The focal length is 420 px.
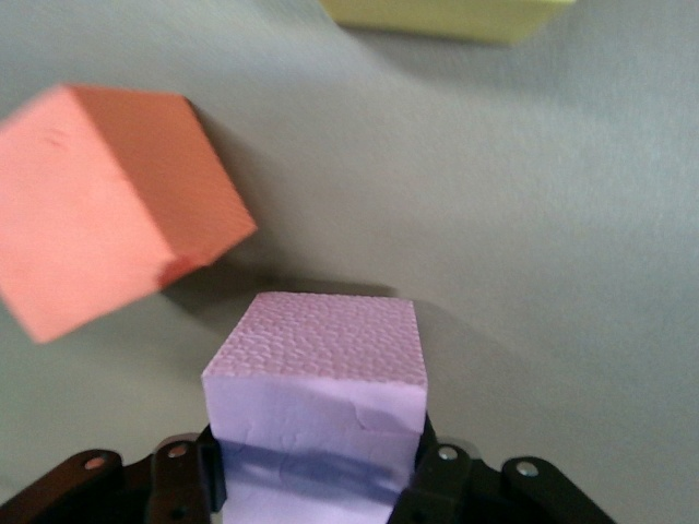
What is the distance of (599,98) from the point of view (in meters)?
0.145

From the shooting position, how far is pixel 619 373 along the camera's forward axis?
176 millimetres

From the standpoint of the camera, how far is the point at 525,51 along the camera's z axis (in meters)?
0.143

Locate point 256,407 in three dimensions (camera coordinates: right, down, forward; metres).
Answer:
(-0.025, 0.037, 0.111)

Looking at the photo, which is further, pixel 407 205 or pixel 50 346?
pixel 50 346

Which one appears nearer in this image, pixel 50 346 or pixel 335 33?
pixel 335 33

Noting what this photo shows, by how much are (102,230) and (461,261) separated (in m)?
0.126

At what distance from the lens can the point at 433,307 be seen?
0.177m

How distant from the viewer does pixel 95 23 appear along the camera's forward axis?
0.521ft

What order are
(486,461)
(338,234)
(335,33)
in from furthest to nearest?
(486,461) → (338,234) → (335,33)

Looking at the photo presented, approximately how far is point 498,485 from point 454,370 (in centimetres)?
7.8

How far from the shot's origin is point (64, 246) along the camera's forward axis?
0.123 metres

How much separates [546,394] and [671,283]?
6.6cm

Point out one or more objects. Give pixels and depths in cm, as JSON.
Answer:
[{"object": "pale pink cube", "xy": [318, 386], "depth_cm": 10.8}, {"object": "orange cube", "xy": [104, 209], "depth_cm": 11.8}]

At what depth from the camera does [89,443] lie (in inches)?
9.03

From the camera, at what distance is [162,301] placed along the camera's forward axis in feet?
0.637

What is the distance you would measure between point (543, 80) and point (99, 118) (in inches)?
5.52

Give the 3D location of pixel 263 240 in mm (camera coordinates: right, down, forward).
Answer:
(-37, -11, 178)
